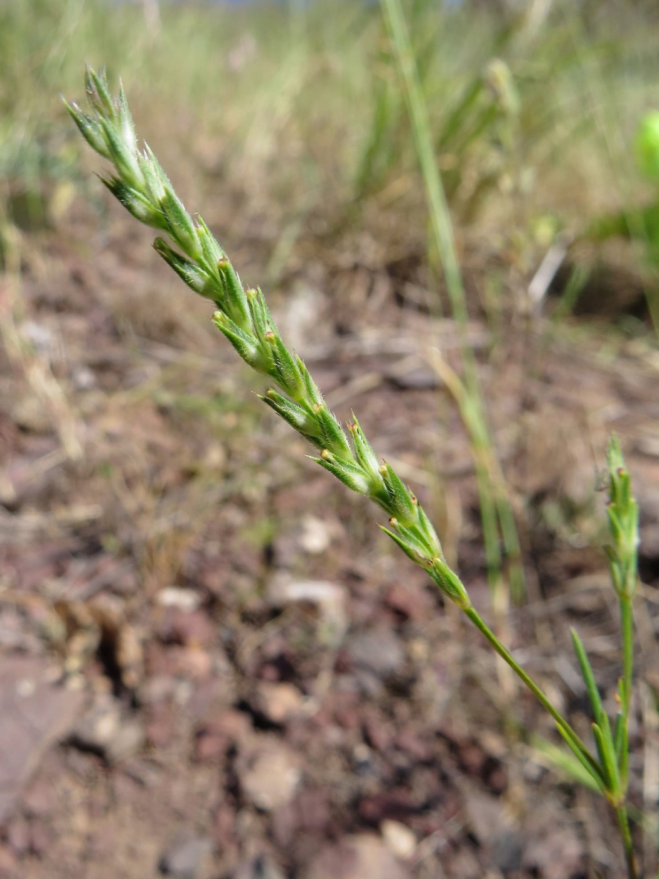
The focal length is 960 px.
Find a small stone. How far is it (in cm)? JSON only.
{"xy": [270, 776], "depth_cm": 15.1}
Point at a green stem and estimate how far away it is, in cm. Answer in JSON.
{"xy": [626, 682], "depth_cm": 8.4}
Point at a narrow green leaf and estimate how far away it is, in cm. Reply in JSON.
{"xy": [588, 677], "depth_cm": 8.7}
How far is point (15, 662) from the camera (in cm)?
16.3
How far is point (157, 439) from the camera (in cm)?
20.6
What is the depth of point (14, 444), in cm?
20.1
